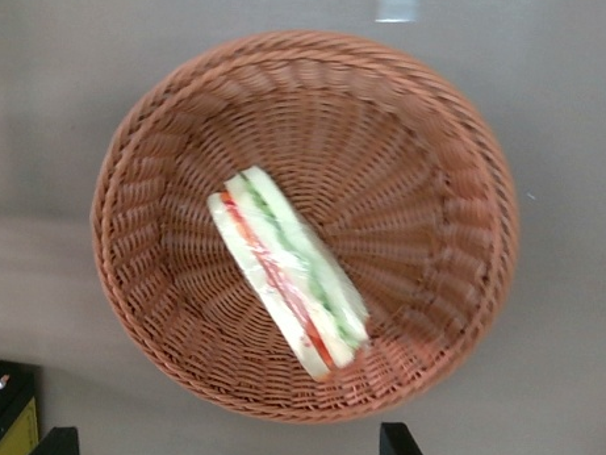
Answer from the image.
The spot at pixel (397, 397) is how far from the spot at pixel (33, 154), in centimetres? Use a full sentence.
The Euclidean distance from the spot at pixel (33, 154) to the spot at pixel (397, 397) measures 35 cm.
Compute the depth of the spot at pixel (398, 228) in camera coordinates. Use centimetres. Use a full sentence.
The depth of the spot at pixel (398, 228) is 40 cm.
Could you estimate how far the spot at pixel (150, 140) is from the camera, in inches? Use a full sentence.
Seen from the camera, the spot at pixel (150, 140) lies at a depth of 13 in.
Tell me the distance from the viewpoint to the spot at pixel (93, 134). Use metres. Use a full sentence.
The camera is separated from the spot at pixel (93, 134) by 0.39 m.
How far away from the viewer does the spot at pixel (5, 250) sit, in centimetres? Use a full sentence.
In camera coordinates, the spot at pixel (5, 250) has a depth of 42 cm.
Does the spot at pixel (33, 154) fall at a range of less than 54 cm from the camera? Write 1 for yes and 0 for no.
1
